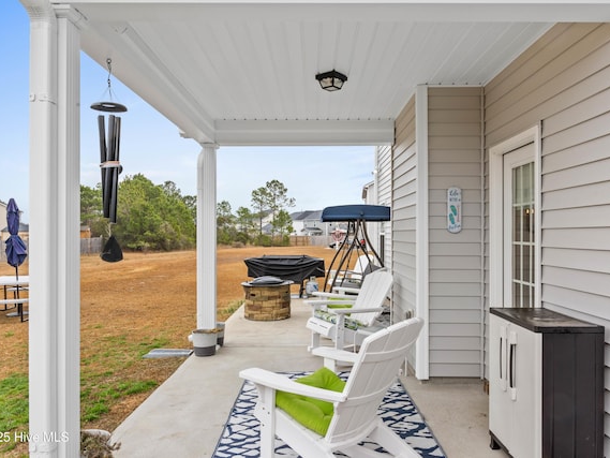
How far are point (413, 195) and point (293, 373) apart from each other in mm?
2176

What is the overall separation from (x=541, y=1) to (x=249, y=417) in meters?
3.24

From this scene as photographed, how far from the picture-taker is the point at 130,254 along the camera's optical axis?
11.7 m

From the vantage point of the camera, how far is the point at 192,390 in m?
3.89

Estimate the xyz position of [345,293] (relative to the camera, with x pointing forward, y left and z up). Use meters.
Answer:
(7.34, -0.70, -1.10)

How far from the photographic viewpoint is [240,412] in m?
3.42

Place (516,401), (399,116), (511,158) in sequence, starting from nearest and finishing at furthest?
(516,401)
(511,158)
(399,116)

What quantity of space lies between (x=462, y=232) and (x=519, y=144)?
39.0 inches

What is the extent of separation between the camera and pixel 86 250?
9.53 m

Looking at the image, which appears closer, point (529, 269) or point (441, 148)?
point (529, 269)

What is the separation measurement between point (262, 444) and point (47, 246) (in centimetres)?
150

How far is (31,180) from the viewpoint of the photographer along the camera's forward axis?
1.97 metres

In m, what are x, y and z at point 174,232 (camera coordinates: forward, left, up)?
(12.70, 3.83, -0.09)

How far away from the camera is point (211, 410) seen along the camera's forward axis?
3466 mm

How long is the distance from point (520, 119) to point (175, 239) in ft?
36.4

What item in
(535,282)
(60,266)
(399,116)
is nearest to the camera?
(60,266)

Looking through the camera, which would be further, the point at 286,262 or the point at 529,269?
the point at 286,262

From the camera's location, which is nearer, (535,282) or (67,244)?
(67,244)

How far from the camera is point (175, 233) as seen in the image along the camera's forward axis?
41.9 feet

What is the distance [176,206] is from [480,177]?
1060 centimetres

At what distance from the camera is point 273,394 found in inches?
90.7

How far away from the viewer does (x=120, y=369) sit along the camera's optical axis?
4.99 metres

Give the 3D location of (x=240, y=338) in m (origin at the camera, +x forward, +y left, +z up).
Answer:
(5.93, 0.88, -1.50)
